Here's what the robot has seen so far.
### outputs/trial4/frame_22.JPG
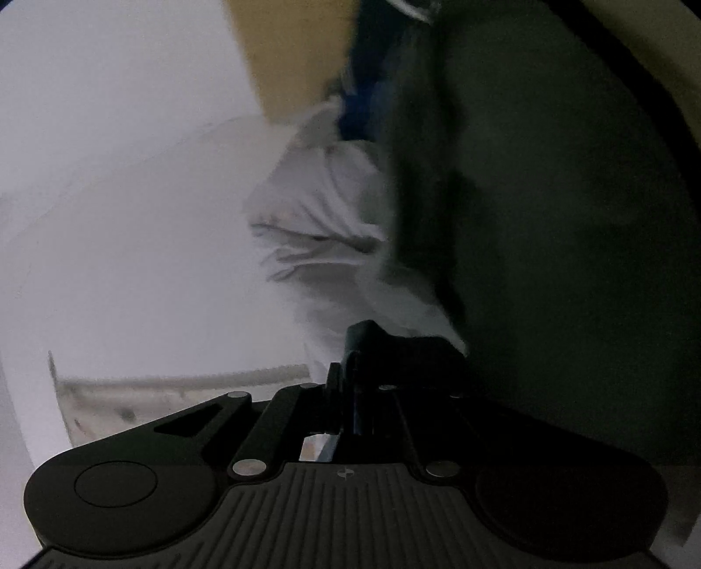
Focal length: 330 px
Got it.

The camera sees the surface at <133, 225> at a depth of 1076 millimetres.
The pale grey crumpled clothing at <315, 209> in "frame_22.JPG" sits 619 millimetres from the camera.
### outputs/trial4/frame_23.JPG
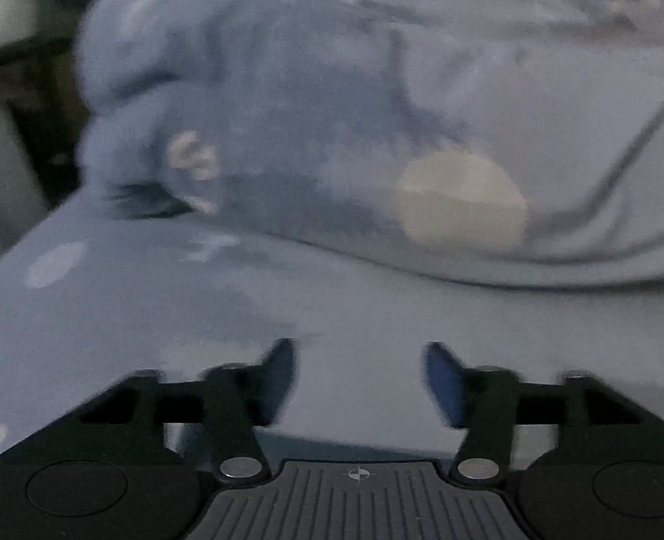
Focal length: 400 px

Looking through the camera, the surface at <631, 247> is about 199 millimetres away.
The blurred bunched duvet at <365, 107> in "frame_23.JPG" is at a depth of 234 millimetres.
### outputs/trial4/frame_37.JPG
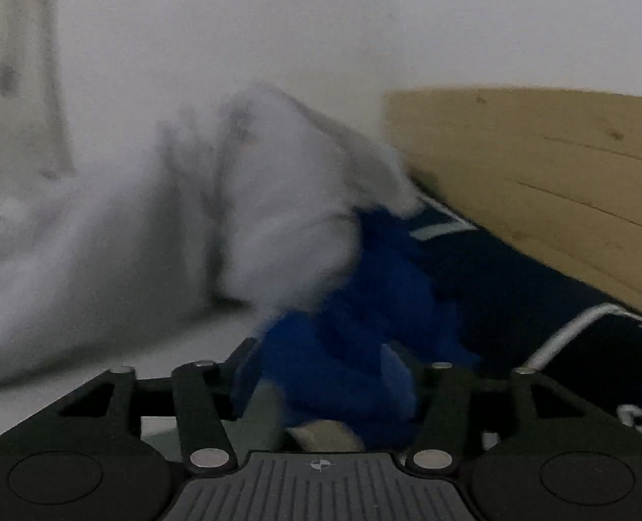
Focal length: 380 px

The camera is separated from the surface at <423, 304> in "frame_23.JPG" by 242 millimetres.
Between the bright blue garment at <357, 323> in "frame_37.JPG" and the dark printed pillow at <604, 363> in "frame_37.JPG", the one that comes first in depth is the dark printed pillow.
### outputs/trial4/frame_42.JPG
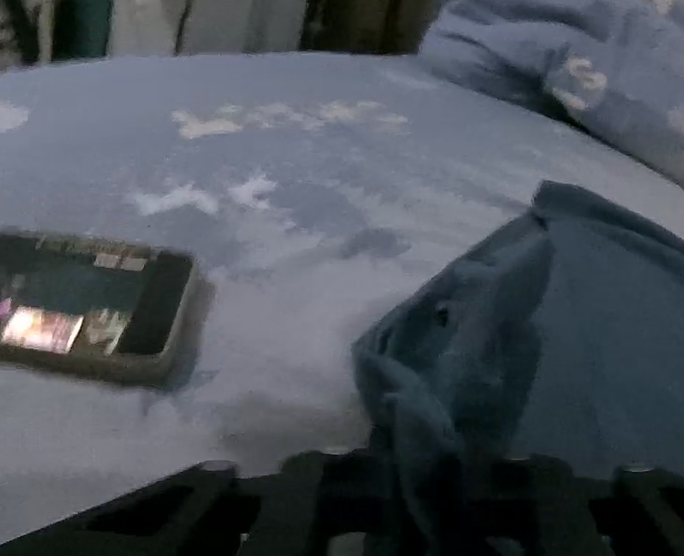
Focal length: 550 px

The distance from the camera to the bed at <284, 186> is 333 millimetres.
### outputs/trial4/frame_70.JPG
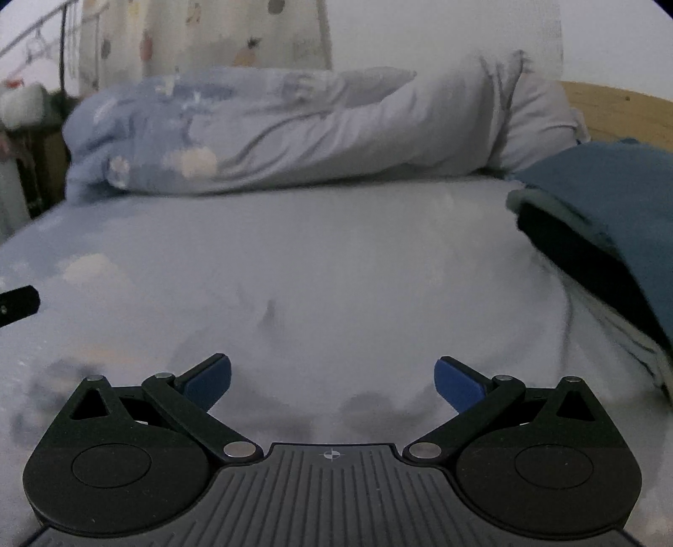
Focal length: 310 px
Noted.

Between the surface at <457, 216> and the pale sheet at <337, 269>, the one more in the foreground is the pale sheet at <337, 269>.
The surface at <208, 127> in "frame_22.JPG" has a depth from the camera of 1063 millimetres.
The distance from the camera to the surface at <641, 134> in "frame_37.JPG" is 347 millimetres.
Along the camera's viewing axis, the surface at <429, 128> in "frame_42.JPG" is 535 millimetres out.
